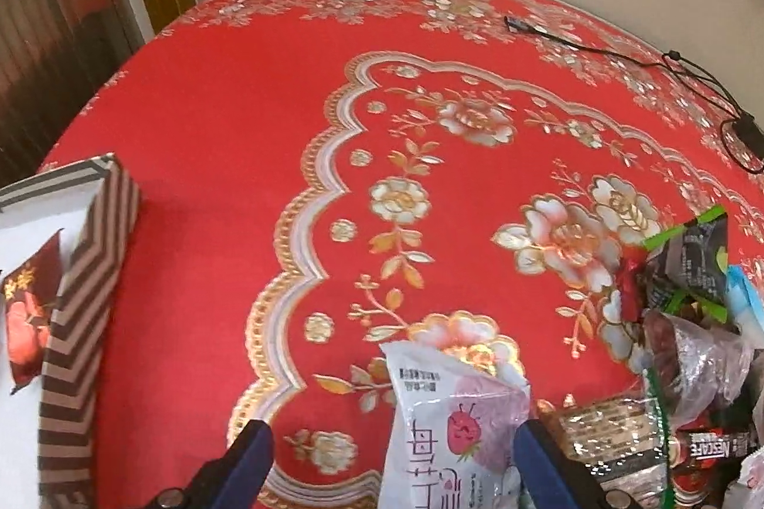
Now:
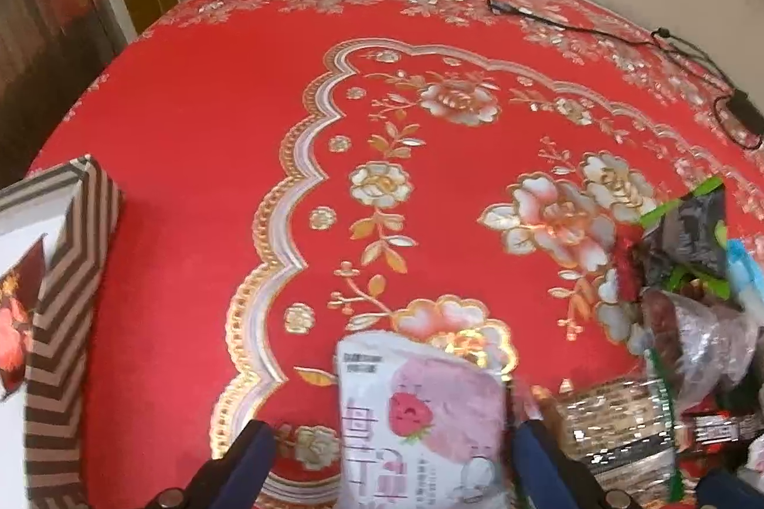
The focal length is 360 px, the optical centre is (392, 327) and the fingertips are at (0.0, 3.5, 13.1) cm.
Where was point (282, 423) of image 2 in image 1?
[299, 428]
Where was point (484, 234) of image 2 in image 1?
[497, 253]
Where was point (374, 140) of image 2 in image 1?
[394, 156]
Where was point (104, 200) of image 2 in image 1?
[124, 199]
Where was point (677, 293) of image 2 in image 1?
[677, 316]
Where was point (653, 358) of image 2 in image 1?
[651, 377]
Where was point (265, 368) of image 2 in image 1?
[284, 374]
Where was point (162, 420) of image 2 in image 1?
[179, 421]
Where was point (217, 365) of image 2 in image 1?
[236, 369]
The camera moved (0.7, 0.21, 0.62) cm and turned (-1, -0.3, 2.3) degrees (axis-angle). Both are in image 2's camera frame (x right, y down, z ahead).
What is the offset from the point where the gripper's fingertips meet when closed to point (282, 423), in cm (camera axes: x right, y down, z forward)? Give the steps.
In image 1: (299, 428)
Lens distortion: too large to triangulate
Depth by eye ~ 12.0 cm
Right of the camera ~ -3.9 cm
Down from the camera ~ 3.4 cm
Offset = (right, down, depth) - fingertips = (-3.9, 3.4, 12.0) - (0.0, 3.5, 13.1) = (-3.9, -0.1, -1.1) cm
Between the fingers? maybe
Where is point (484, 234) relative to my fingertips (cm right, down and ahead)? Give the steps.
In image 1: (497, 253)
Lens distortion: too large to triangulate
Depth by eye ~ 14.7 cm
Right of the camera ~ 3.9 cm
Down from the camera ~ -4.0 cm
Offset = (right, down, depth) - fingertips = (3.9, -4.0, 14.7) - (0.0, 3.5, 13.1) = (3.9, -7.5, 1.6) cm
Between the fingers? no
